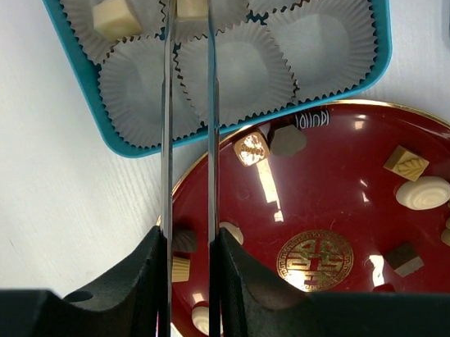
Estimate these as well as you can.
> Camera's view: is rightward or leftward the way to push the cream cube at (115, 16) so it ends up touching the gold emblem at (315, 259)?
rightward
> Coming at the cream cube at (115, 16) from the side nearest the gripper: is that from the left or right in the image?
right
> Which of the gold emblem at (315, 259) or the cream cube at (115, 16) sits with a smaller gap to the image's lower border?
the gold emblem
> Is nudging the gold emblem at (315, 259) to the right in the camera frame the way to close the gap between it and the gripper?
no
